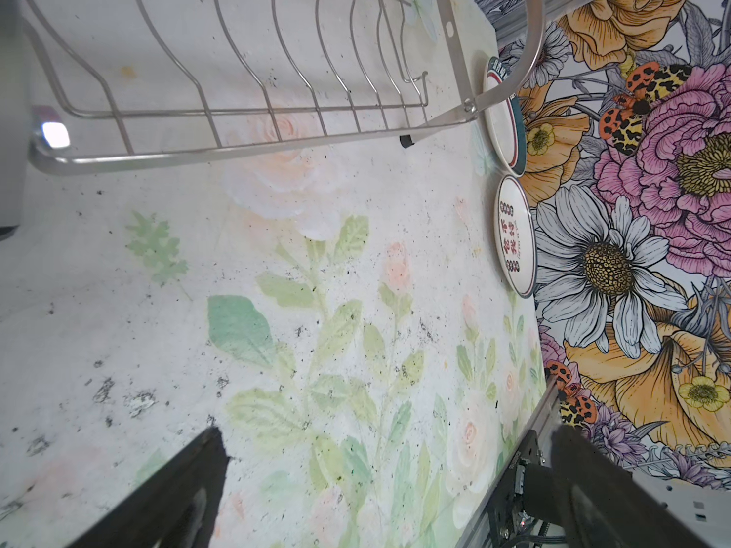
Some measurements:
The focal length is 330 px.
(1) I need the approach-axis distance from the fingertips to the dish rack at (357, 97).
(A) 0.414 meters
(B) 0.629 meters
(C) 0.179 meters
(D) 0.272 meters
Solution: (D) 0.272 meters
(2) With depth held fixed, what translation aligns the gripper with the dish rack at (357, 97)?
(A) left by 0.031 meters, then down by 0.074 meters
(B) right by 0.031 meters, then up by 0.074 meters
(C) left by 0.031 meters, then up by 0.074 meters
(D) right by 0.031 meters, then down by 0.074 meters
Solution: (C) left by 0.031 meters, then up by 0.074 meters
